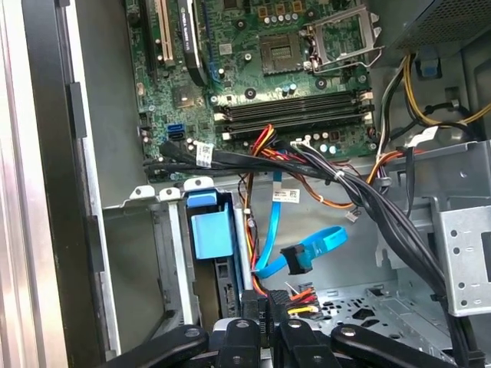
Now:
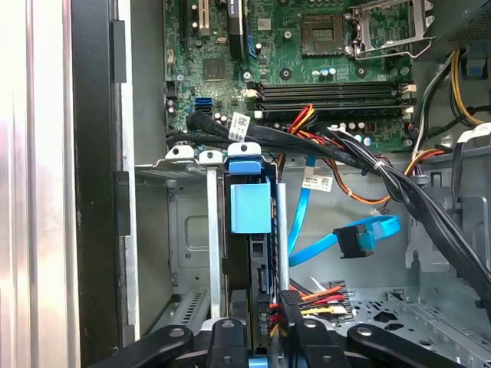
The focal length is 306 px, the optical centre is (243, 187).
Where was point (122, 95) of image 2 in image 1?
[84, 148]
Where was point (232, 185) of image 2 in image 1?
[192, 216]
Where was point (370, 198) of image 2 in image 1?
[343, 202]
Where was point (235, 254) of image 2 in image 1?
[204, 276]
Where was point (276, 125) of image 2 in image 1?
[245, 143]
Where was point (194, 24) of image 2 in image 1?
[159, 57]
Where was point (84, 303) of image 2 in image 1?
[68, 335]
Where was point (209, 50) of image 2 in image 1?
[176, 79]
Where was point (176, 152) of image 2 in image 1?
[138, 192]
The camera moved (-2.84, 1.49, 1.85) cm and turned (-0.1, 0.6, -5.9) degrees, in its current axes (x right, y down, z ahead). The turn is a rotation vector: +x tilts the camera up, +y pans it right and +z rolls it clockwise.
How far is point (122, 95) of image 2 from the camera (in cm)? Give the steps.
Match in image 1: (84, 148)
Lens distortion: small
With the camera's turn undone = (84, 148) rotated by (0.1, -0.6, 5.9) degrees = (85, 131)
Disparity in x = 85 - 122 = -37 px
Pixels from centre = 85 - 243 = -158 px
Depth = (focal length · move right - pixels from centre · move ahead) / disparity = (306 · (-2.84) - (-158) · 1.85) / (-37) = (-869.04 - (-292.3)) / (-37) = -576.74 / (-37) = 15.6 cm
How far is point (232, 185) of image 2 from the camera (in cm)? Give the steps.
Match in image 1: (192, 216)
Lens distortion: small
With the camera's turn undone = (192, 216) rotated by (0.1, -0.6, 5.9) degrees = (186, 210)
Disparity in x = 186 - 232 = -46 px
Pixels from centre = 186 - 243 = -57 px
Depth = (focal length · move right - pixels from centre · move ahead) / disparity = (306 · (-2.84) - (-57) · 1.85) / (-46) = (-869.04 - (-105.45)) / (-46) = -763.59 / (-46) = 16.6 cm
